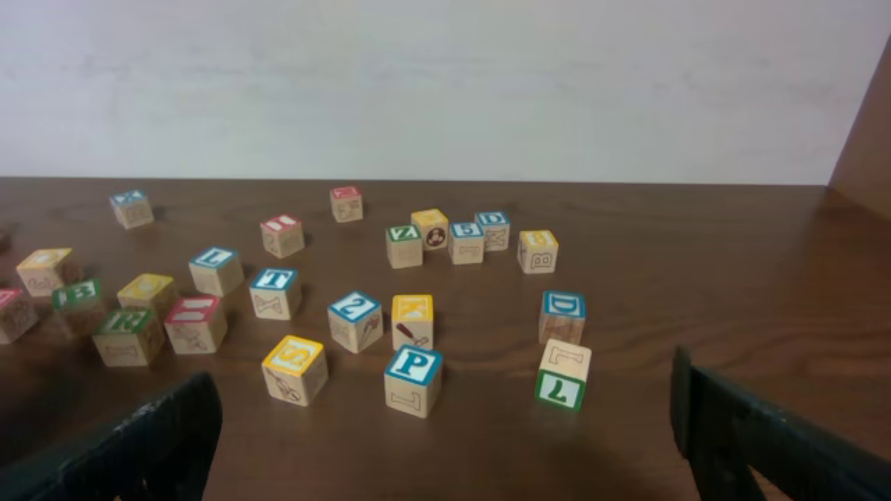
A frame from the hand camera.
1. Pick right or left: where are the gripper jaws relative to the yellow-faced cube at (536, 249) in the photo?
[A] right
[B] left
B
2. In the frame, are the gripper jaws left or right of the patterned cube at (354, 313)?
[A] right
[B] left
A
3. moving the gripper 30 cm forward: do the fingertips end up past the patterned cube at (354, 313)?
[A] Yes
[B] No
A
